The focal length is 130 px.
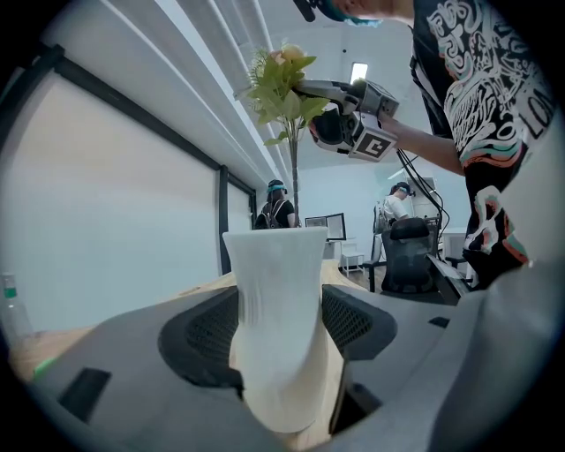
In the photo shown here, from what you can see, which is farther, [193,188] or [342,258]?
[342,258]

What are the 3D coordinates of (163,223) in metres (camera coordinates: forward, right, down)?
(0.739, -0.811, -0.002)

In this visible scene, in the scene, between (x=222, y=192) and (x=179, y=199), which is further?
(x=222, y=192)

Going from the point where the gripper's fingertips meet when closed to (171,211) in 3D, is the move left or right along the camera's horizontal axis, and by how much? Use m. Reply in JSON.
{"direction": "left", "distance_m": 0.817}

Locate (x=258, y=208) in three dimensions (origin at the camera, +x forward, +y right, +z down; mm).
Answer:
(2255, -408, -263)

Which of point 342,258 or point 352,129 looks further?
point 342,258

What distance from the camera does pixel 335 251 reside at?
2891mm

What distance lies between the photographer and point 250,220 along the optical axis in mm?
2146

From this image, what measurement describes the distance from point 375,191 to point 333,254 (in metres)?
1.862

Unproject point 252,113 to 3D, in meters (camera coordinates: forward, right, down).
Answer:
(0.926, -0.246, -0.941)

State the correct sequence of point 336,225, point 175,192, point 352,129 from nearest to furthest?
point 352,129 < point 175,192 < point 336,225

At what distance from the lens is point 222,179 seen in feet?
4.477

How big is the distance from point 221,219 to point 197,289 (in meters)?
0.894

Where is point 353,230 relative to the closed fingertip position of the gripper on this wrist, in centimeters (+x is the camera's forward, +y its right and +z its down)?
(275.5, 165.0, 10.5)

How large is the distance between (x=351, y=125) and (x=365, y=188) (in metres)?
3.374

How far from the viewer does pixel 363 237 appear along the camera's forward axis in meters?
2.795

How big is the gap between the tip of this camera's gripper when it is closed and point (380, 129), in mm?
230

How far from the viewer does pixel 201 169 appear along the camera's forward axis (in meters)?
1.137

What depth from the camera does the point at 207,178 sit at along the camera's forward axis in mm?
1228

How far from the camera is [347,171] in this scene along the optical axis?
299.1 centimetres

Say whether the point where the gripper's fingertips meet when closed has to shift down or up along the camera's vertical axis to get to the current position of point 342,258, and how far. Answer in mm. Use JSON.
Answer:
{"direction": "down", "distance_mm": 738}

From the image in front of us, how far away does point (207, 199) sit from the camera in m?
1.207

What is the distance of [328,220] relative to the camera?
2320 mm

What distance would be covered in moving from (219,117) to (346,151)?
1.253m

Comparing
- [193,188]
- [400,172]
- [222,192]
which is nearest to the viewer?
[193,188]

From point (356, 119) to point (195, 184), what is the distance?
4.250 feet

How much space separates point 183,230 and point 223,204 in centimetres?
54.1
